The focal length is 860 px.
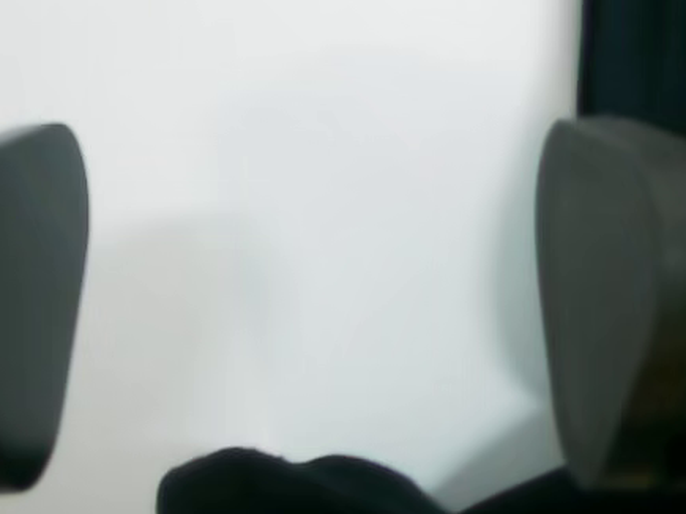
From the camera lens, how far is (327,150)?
19.0 centimetres

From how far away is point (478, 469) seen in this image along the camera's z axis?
0.185m

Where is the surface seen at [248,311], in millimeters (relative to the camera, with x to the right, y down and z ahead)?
(-22, 12, 197)

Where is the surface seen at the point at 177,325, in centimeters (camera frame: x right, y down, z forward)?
(-3.9, 1.6, 20.1)

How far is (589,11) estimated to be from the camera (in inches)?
6.98

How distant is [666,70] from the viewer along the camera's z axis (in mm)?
177

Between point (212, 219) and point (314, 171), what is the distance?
27 mm

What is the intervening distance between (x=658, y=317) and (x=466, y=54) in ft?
0.373

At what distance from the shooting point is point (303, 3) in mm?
189

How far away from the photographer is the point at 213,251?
0.198m

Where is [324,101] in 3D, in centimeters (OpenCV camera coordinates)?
(-0.4, -3.5, 18.9)

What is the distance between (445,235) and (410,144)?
0.069 ft

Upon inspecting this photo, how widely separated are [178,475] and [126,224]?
0.059m

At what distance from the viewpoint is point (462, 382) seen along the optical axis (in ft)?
0.607

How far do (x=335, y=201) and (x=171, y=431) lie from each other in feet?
0.220

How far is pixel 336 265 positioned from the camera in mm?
191

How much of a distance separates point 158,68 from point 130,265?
4.7cm

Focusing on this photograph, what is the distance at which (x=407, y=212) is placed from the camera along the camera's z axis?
186mm
